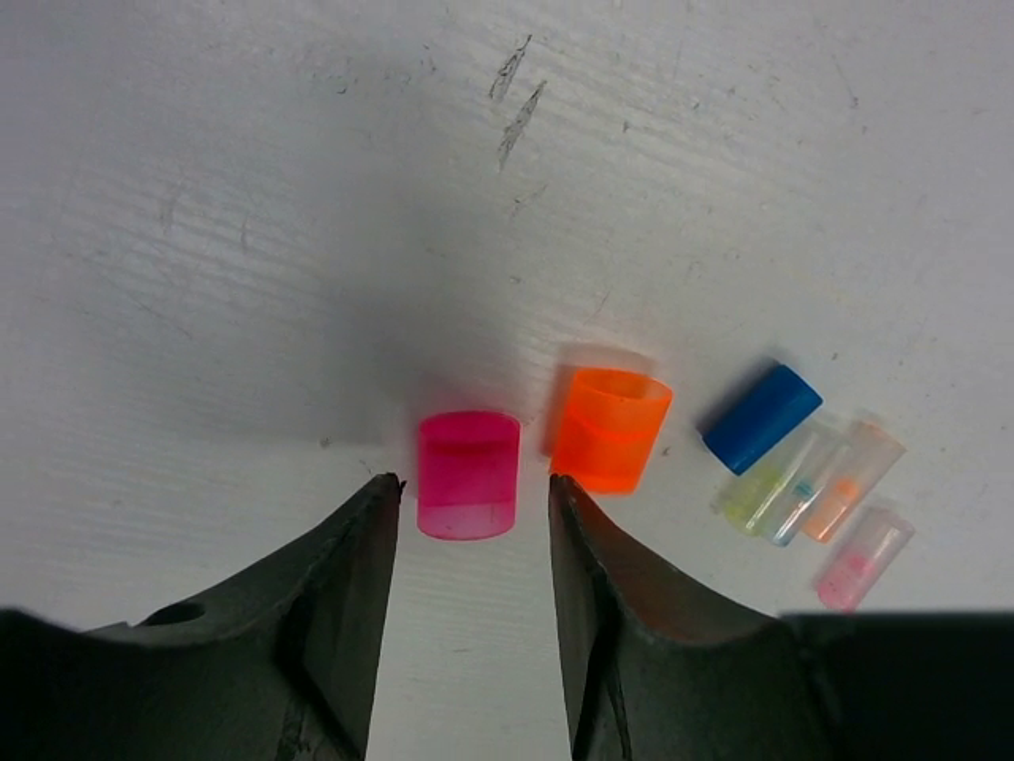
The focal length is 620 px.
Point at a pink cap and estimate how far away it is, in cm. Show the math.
Location: (466, 447)
Endpoints: (467, 540), (469, 411)
Size in pixels = sqrt((469 - 467)^2 + (540 - 411)^2) = 129 px
Real size ≈ 3.4 cm
Depth = focal length * real size / size in pixels = 620 * 3.4 / 129 = 16.3 cm
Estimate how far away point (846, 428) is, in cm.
18.6
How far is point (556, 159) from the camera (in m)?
0.137
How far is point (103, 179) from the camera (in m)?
0.124
